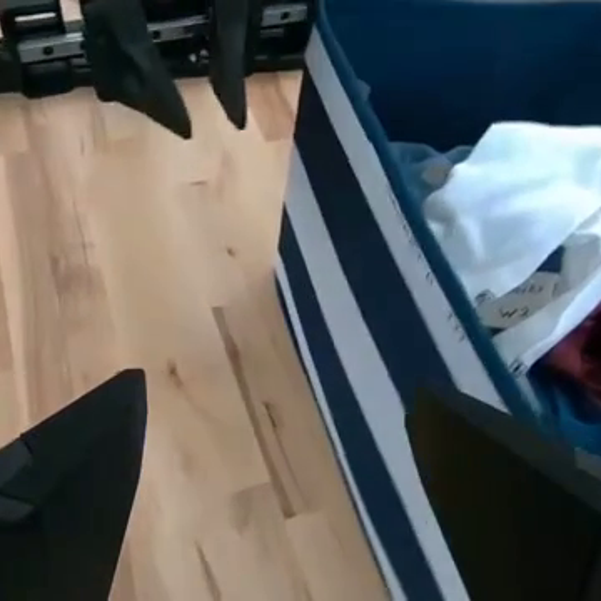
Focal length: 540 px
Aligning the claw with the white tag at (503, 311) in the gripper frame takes 14 centimeters right and 5 centimeters down.
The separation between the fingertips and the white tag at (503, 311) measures 23 centimeters.
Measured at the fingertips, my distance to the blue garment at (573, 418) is 28 centimeters.
